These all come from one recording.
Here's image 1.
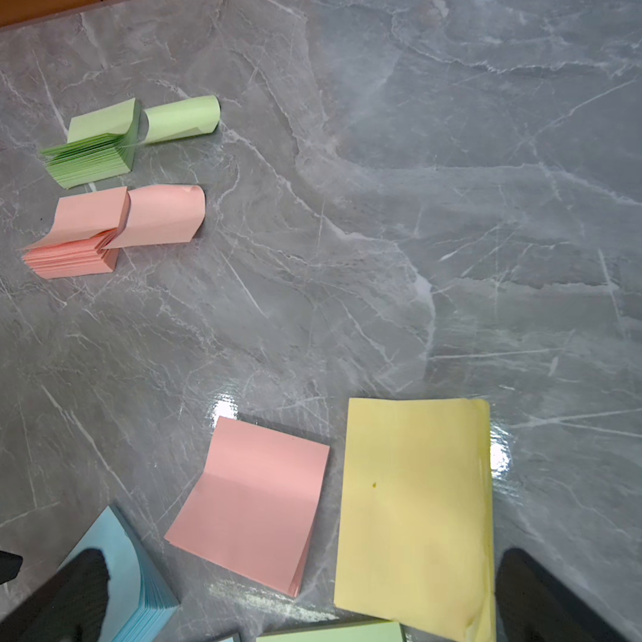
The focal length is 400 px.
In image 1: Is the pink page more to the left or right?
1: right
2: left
2
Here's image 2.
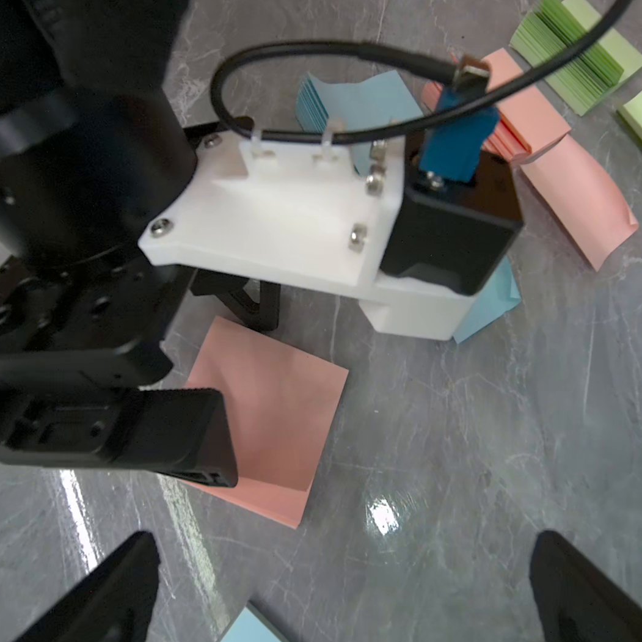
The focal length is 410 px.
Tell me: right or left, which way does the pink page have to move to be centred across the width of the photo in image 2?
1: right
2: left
2
